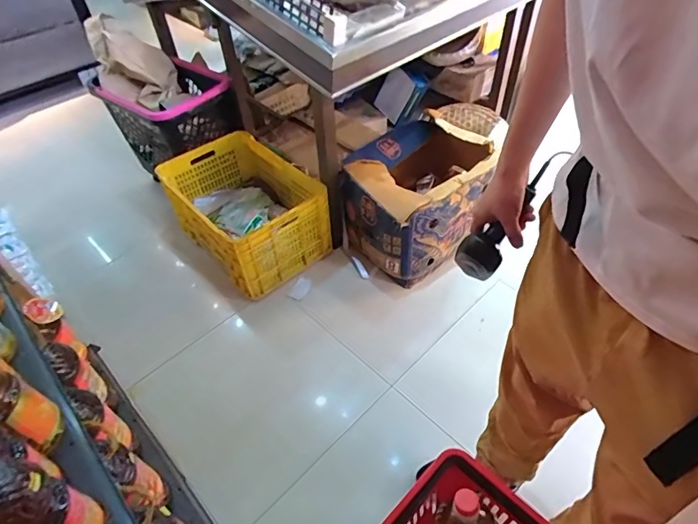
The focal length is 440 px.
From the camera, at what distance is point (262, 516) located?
46.41 inches

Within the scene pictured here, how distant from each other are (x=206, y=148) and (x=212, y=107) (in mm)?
190

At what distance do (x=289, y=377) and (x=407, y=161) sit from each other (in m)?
1.010

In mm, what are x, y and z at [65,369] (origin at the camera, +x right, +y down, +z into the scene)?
(-663, 252, 1022)

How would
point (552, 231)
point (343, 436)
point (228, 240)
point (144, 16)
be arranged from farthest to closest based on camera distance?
point (144, 16)
point (228, 240)
point (343, 436)
point (552, 231)

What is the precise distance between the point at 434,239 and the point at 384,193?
25.9cm

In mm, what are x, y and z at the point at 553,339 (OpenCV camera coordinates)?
(292, 111, 622)

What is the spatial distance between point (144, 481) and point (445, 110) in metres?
2.002

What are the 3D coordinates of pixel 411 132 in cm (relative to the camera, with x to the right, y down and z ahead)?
(25.4, -52.9, 177.7)

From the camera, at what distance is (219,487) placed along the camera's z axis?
1.230m

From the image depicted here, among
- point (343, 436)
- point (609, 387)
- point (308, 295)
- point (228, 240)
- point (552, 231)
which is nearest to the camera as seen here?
point (609, 387)

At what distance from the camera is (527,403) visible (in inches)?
31.28

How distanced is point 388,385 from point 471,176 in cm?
78.6

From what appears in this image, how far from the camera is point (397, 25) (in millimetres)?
1335

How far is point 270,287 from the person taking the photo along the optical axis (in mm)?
1732

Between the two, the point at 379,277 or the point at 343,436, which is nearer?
the point at 343,436

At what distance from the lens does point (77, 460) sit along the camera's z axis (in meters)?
0.697

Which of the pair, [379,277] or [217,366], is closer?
[217,366]

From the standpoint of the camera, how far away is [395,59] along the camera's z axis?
1433mm

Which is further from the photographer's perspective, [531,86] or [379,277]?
[379,277]

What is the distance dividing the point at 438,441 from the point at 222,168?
4.894ft

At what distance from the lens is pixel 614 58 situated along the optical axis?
244 mm

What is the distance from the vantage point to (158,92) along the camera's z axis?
2.001m
